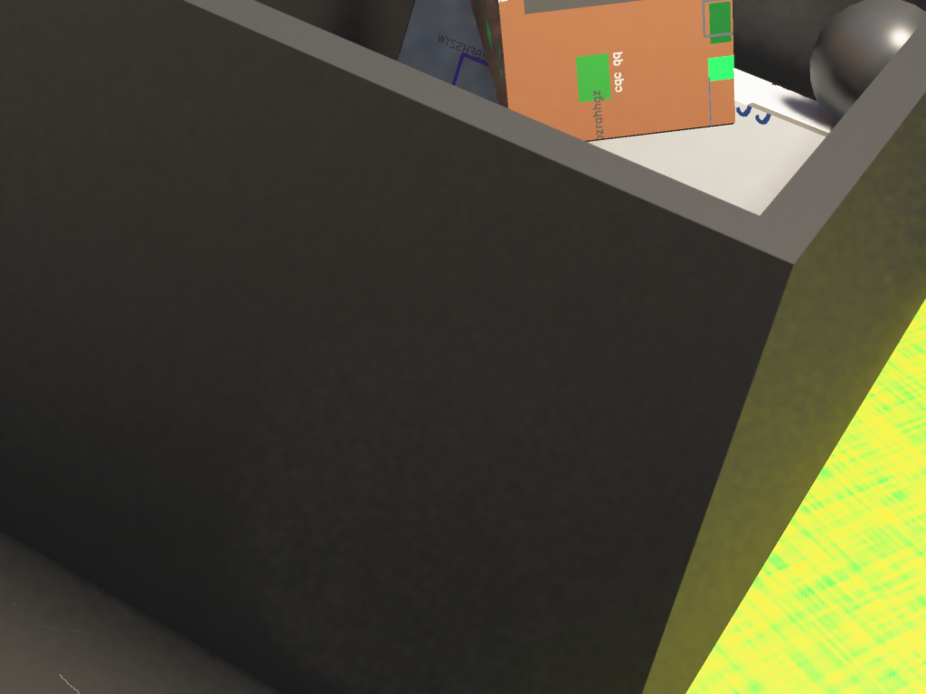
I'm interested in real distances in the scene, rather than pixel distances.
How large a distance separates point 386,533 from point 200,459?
0.06 m

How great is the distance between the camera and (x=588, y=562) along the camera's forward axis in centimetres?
41.9

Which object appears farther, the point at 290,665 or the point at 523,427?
the point at 290,665

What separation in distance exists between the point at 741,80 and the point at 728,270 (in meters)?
0.38

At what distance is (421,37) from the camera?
720mm

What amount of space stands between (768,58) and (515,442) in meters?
0.40

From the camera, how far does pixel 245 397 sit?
453mm

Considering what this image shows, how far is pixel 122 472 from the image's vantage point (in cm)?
49.7

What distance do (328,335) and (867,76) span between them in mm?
315

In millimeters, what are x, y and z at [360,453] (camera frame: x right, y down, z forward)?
(-28, 29, 441)

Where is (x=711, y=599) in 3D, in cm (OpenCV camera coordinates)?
(7.4, 7.5, 48.4)

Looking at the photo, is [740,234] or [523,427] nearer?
[740,234]

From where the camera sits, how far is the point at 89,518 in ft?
1.70

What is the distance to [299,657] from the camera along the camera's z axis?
0.50 meters

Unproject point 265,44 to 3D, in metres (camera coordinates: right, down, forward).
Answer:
(-0.047, -0.072, 0.388)

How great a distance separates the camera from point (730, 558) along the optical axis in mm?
483

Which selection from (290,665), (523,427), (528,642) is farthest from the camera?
(290,665)

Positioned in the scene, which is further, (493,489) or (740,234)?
(493,489)

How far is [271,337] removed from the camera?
43.6cm

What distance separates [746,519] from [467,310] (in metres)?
0.13

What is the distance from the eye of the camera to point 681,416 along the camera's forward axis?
1.248ft

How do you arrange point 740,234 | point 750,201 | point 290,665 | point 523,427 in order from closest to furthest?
point 740,234 → point 523,427 → point 290,665 → point 750,201

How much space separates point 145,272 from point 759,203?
1.020 ft
